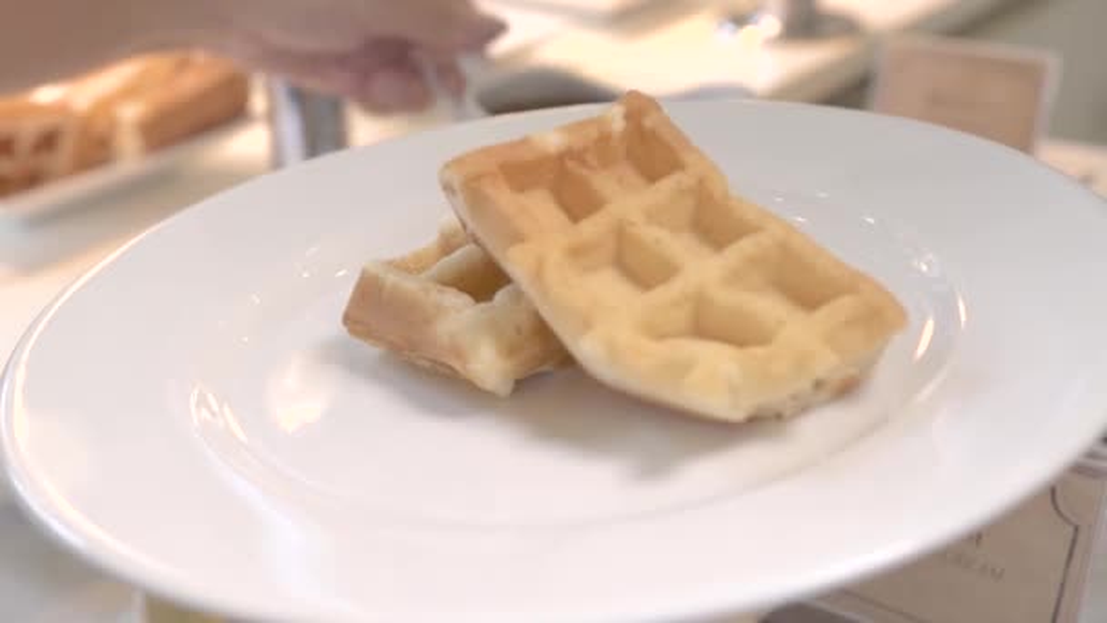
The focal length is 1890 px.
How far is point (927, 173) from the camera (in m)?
0.642
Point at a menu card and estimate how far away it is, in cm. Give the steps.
Pixel: (967, 86)
Opposite edges: (876, 71), (1051, 101)
Span in pixels = √((1051 - 876)² + (101 - 71)²) = 178 px
Physical span ≈ 8.5 cm
Distance = focal length · physical span / span in pixels = 1890 · 8.5 / 178 = 90.3 cm
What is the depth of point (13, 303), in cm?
87.8
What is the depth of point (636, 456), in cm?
55.6
